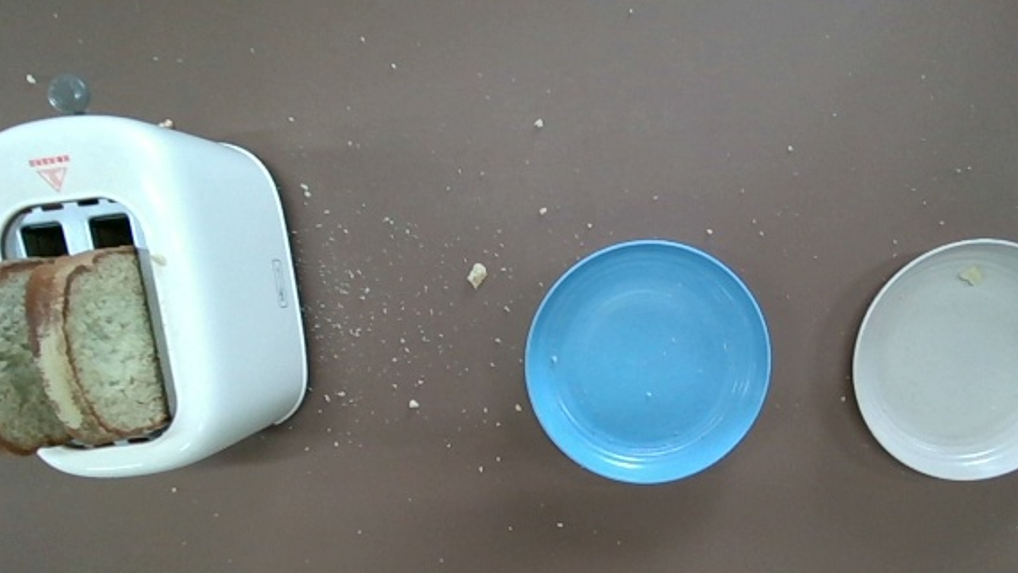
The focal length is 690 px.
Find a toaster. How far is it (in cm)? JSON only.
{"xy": [84, 184], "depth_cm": 40.5}
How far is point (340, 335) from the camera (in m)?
0.577
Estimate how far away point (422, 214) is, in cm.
56.3
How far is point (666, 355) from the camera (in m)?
0.570
